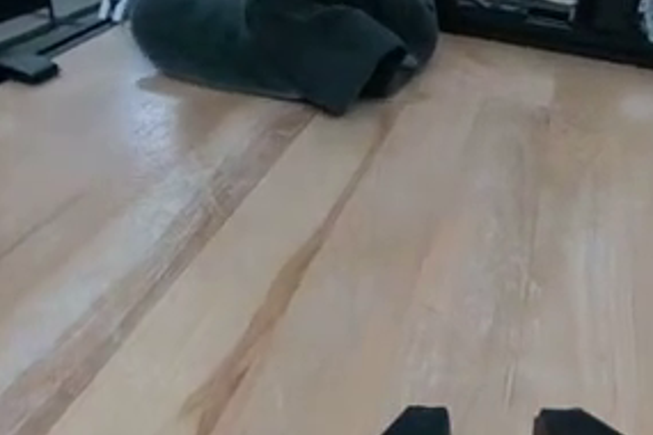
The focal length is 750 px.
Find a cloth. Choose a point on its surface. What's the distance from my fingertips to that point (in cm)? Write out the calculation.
Where the fingertips would meet: pixel (496, 428), depth: about 10.9 cm
Cloth: pixel (321, 42), depth: about 45.4 cm
Ahead = object depth - fingertip depth = 45.4 - 10.9 = 34.5 cm
Right of the fingertips: about -7.2 cm
Down from the fingertips: about -17.6 cm
Total distance = sqrt(ahead^2 + right^2 + down^2) = sqrt(34.5^2 + (-7.2)^2 + (-17.6)^2) = 39.4 cm
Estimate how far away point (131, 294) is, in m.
0.29
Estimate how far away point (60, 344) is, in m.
0.27
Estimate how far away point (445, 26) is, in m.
0.62
